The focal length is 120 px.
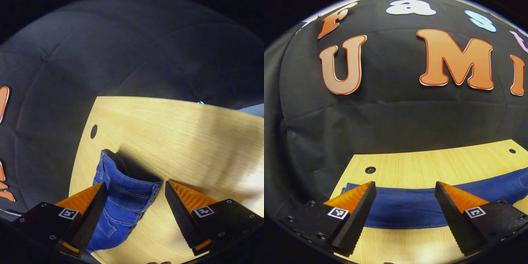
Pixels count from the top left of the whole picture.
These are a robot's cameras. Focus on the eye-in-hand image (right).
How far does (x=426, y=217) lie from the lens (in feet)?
0.911

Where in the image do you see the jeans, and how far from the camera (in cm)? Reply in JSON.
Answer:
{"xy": [408, 205], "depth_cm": 34.1}

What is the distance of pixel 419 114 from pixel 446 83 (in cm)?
20.2

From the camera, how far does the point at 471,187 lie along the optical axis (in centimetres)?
35.1

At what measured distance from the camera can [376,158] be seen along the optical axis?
65.1cm

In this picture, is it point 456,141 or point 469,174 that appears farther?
point 456,141

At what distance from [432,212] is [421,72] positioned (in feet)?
1.943

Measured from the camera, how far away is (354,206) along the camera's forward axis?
84mm

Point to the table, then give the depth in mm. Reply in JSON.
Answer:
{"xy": [427, 165], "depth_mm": 549}

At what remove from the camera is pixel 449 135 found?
0.583 m

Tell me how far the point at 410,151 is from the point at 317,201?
84.2 centimetres

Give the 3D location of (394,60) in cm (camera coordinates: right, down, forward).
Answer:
(-1.2, -32.8, 38.9)

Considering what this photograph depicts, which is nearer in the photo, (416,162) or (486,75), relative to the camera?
(486,75)

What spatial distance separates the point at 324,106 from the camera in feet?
1.755

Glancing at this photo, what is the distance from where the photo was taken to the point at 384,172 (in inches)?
21.38

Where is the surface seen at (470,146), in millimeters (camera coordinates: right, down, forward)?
(461, 104, 617)

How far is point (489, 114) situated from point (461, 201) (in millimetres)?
615

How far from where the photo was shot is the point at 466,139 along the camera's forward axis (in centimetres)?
59.2
